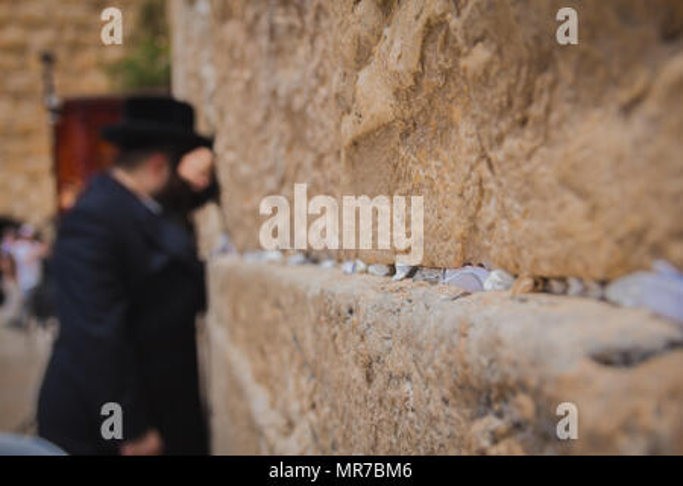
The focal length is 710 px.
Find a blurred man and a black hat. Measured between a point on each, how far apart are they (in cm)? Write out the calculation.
Blurred man: pixel (132, 295), depth ≈ 217.9 cm
Black hat: pixel (155, 125), depth ≈ 224.8 cm
Difference in the image plane ≈ 53.6 cm
Depth difference = 224.8 - 217.9 = 6.9 cm
Total distance = √(difference in the image plane² + depth difference²) = √(53.6² + 6.9²) = 54.0 cm
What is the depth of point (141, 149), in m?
2.303
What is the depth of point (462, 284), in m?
1.111
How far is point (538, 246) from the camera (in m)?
1.011
